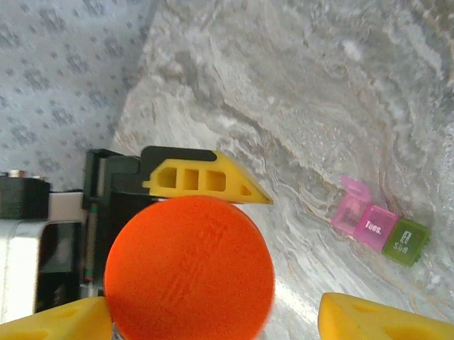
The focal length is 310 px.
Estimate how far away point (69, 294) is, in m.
0.147
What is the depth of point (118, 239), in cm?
8.9
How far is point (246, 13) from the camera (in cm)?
47.2
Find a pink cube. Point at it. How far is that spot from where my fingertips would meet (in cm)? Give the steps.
Where the fingertips would meet: at (215, 309), depth ≈ 9.3 cm
Pink cube: at (378, 221), depth ≈ 31.1 cm
Forward = object depth - fingertip depth = 31.1 - 9.3 = 21.8 cm
Right of the fingertips ≈ 16.6 cm
Down from the fingertips ≈ -0.6 cm
Straight-line distance = √(forward² + right² + down²) = √(21.8² + 16.6² + (-0.6)²) = 27.4 cm
